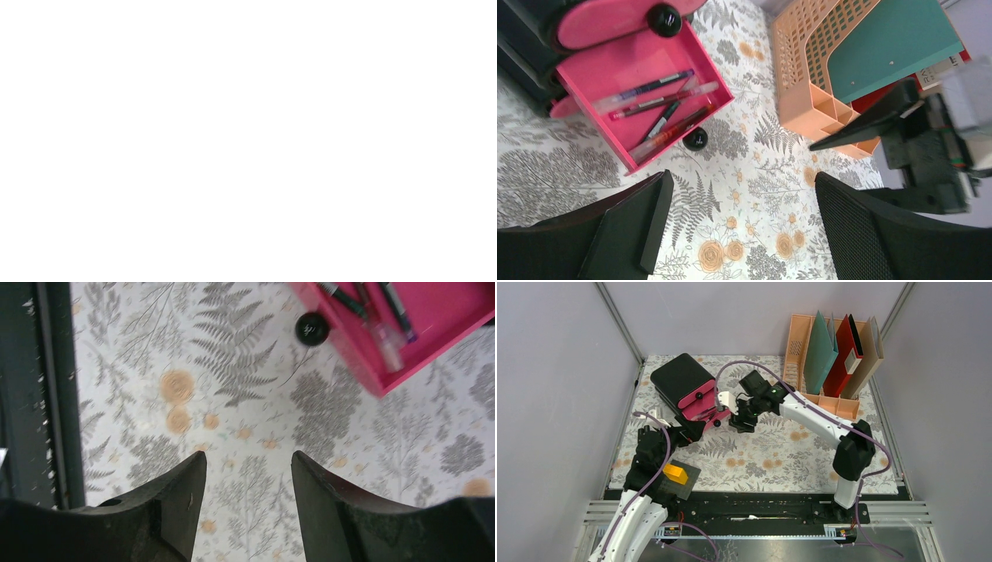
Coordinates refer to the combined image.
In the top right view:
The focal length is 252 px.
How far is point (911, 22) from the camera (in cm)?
50.4
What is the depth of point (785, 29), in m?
0.64
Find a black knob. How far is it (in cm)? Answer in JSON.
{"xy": [696, 139], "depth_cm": 29.0}
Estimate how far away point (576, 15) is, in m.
0.16
